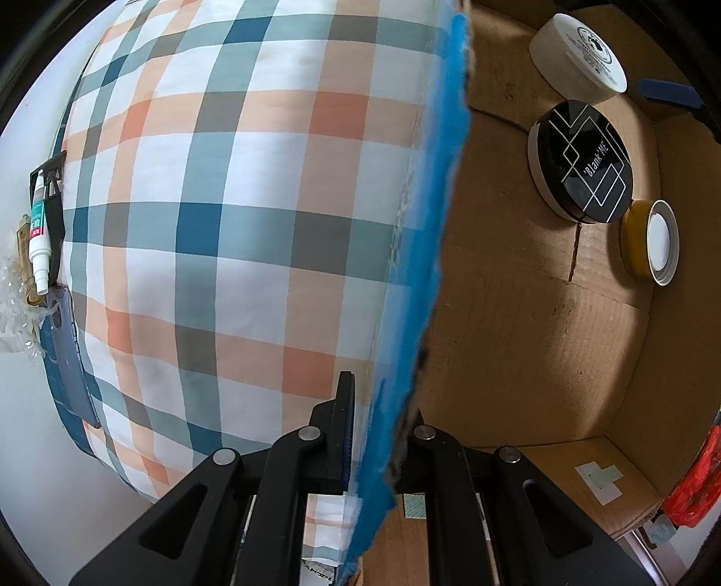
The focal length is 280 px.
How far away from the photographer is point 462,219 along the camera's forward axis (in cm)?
13.1

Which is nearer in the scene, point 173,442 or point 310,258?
point 310,258

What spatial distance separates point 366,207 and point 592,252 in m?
0.151

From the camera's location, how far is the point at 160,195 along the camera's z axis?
12.5 cm

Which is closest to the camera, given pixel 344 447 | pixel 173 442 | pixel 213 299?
pixel 344 447

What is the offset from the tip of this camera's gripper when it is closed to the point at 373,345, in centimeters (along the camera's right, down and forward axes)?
(0.6, -1.3, 1.9)

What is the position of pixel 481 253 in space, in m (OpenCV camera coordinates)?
(0.062, -0.027, 0.135)

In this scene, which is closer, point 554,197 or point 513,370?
point 554,197

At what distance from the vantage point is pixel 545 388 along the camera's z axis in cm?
15.1

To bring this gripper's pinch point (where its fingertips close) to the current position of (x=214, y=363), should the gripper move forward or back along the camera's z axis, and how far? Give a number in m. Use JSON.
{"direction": "forward", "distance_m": 0.021}

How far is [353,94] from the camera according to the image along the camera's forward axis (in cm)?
11.9

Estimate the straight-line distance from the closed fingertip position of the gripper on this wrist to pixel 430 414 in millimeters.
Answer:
56

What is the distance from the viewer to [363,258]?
0.140 metres

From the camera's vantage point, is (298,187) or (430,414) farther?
(430,414)

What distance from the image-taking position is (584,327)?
143mm

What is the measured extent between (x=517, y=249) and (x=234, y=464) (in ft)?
0.525

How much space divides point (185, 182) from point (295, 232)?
77mm

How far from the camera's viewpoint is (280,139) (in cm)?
12.4

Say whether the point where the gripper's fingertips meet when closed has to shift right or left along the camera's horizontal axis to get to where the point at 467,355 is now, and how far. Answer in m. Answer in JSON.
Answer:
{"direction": "right", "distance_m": 0.058}

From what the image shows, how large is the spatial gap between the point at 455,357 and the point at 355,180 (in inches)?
4.26

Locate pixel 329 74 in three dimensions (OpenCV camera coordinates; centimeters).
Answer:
(-1.9, -13.0, 11.5)

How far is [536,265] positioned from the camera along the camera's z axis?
136 millimetres

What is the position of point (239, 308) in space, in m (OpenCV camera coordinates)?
(-0.069, 0.002, 0.144)

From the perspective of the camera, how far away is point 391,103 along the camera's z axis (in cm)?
12.1

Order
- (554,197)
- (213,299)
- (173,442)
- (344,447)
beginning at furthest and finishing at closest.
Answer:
(173,442)
(213,299)
(554,197)
(344,447)

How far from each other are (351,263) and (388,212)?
33mm

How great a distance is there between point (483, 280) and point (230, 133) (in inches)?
6.43
